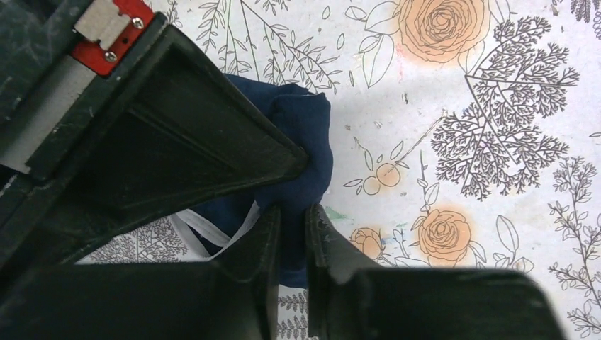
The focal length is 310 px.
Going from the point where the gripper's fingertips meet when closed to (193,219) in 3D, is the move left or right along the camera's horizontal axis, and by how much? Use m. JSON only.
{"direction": "left", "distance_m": 0.059}

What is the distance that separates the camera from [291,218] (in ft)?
0.446

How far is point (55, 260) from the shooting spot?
92mm

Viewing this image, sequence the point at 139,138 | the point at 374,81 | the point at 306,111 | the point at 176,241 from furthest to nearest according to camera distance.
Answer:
the point at 176,241
the point at 374,81
the point at 306,111
the point at 139,138

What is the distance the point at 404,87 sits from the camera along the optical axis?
14.9cm

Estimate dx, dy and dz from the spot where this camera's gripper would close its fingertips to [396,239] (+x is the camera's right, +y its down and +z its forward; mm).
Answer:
(52, 16, 12)

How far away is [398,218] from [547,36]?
10.8cm

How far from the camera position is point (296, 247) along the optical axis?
13.6cm

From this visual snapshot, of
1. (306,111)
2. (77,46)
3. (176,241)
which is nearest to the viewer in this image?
(77,46)

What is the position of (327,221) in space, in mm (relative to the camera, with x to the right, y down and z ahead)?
(10, 18, 116)

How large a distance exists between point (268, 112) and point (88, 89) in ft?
0.233

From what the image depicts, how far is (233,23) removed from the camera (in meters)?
0.157

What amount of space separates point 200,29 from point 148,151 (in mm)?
94

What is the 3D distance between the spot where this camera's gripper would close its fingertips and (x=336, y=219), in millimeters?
27

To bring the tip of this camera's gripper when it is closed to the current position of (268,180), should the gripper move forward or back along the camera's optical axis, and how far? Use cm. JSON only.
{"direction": "back", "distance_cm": 2.3}

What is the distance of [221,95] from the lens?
99mm

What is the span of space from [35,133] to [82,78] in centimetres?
1.7

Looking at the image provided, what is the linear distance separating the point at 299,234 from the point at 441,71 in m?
0.103

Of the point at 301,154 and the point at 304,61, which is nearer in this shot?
the point at 301,154

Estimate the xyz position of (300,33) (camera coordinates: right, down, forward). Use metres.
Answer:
(-0.001, -0.070, 0.153)

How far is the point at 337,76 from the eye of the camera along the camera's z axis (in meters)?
0.154

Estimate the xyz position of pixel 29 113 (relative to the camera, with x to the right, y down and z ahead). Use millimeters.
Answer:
(-62, -14, 69)

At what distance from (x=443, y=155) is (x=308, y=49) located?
86mm

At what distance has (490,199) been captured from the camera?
15.1 centimetres

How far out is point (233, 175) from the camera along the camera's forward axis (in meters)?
0.117

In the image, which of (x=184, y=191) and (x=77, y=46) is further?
(x=184, y=191)

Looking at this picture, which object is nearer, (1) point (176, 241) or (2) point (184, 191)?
(2) point (184, 191)
